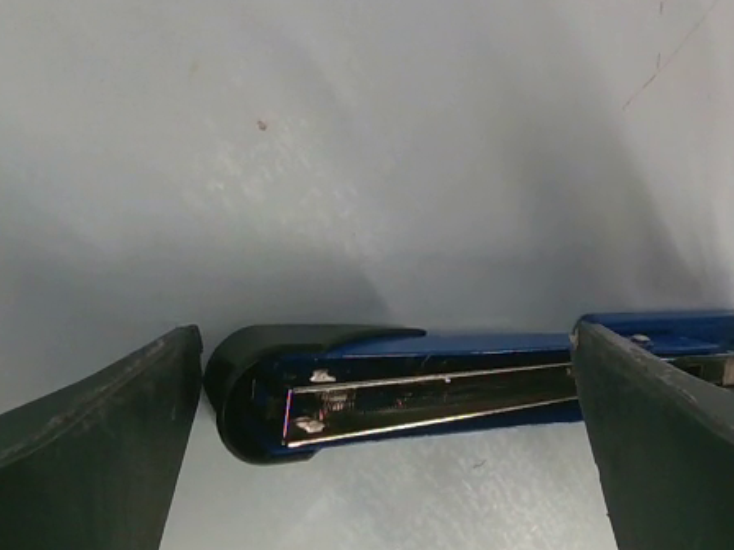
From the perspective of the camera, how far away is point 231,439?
14.6 cm

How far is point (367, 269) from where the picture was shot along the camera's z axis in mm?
177

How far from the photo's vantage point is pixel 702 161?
0.25m

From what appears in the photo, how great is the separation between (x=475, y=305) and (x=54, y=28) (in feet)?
0.44

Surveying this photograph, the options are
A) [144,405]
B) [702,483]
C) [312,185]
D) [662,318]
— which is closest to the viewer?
[702,483]

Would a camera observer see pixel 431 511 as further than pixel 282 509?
Yes

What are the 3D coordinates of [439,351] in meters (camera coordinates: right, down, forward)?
(0.019, 0.020, 0.168)

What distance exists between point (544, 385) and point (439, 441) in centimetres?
3.9

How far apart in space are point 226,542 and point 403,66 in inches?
5.26

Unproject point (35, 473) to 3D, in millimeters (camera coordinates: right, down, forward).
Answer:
(-43, 26, 85)

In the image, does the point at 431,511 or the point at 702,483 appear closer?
the point at 702,483

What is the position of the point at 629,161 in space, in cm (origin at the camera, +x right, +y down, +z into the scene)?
(9.7, -4.2, 23.0)

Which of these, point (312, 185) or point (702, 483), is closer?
point (702, 483)

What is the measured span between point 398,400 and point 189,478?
0.05m

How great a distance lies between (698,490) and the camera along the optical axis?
89 millimetres

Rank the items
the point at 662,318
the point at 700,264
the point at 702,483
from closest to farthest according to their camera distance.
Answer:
the point at 702,483 < the point at 662,318 < the point at 700,264

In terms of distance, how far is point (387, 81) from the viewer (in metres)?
0.17

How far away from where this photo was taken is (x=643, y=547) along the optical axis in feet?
0.36

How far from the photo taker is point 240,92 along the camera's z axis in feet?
0.49

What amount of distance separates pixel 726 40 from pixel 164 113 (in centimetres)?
23.1

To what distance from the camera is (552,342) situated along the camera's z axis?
193 mm

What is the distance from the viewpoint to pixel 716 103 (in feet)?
0.83

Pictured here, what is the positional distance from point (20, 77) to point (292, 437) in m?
0.09
